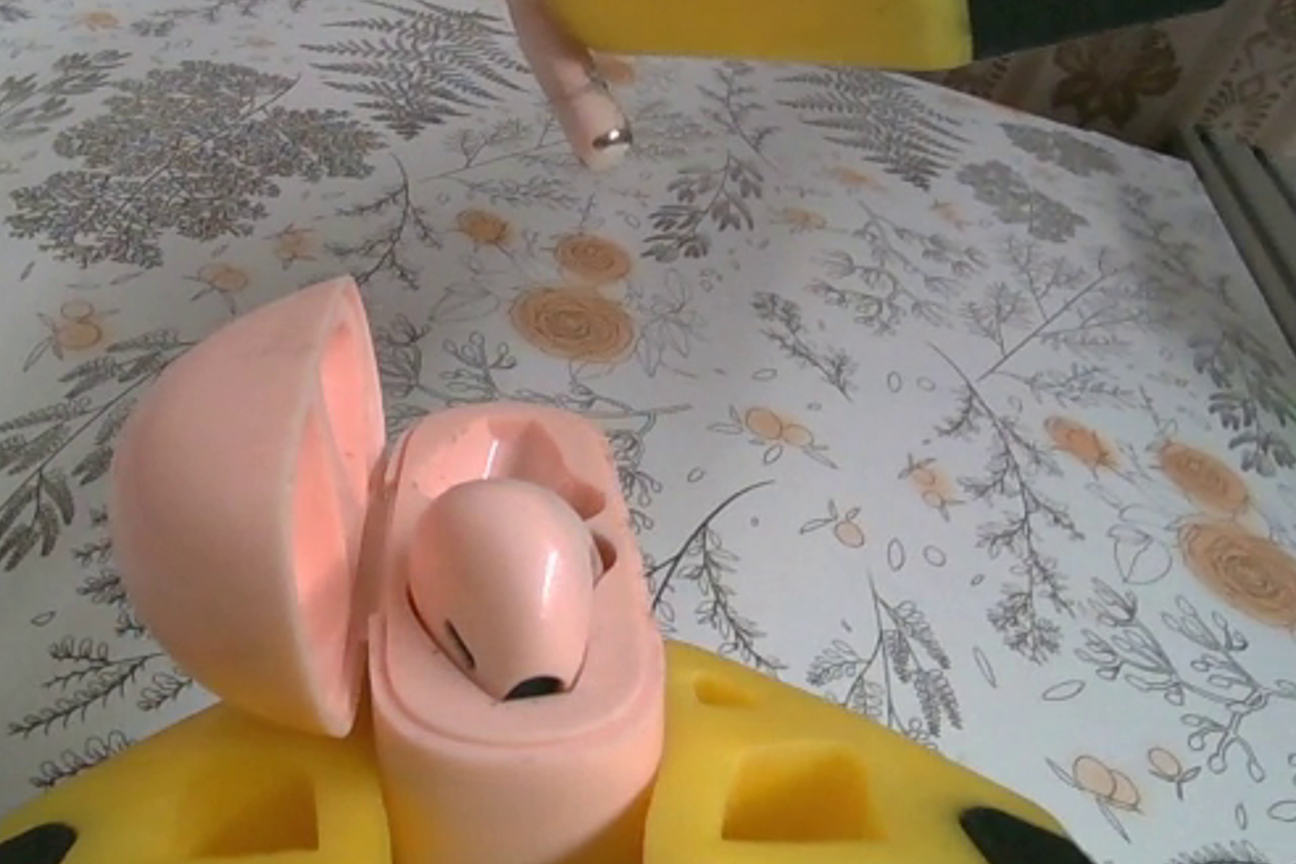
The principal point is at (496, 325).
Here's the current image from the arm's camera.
Query: Measured from the camera, what are the coordinates of the small pale-pink plastic earbud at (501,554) along x right, y down, z forward? Please use centimeters.
Result: (0.0, 1.5, 6.6)
Query: What are the coordinates, in centimeters, of the lid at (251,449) in a camera-centered frame with axes x right, y down, z forward?
Result: (-1.5, 0.8, 6.4)
